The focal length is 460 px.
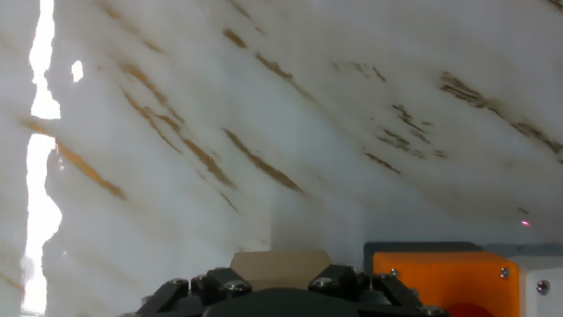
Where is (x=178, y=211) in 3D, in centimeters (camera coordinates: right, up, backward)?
(-7.3, -3.7, -32.8)

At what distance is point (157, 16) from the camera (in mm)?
326

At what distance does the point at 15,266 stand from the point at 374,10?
1.015 feet

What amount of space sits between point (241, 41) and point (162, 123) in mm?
81

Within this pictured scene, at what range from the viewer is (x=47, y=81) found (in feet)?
1.070

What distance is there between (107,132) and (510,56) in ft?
0.956

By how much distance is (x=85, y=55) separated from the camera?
12.84 inches

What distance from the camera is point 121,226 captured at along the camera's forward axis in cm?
32.8

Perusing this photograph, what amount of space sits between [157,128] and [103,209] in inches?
2.67

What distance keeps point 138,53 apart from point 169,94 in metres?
0.036

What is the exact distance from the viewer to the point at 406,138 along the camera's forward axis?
32.9 cm

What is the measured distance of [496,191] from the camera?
32.9 cm

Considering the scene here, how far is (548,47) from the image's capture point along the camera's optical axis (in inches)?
12.93

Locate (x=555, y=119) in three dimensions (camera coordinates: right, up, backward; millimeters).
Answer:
(196, 28, -329)

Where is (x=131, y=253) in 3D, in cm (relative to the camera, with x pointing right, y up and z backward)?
(-10.5, -6.6, -32.8)

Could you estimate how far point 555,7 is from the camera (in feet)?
1.077

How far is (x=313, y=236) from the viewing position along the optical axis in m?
0.329

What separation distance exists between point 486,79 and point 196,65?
208 millimetres
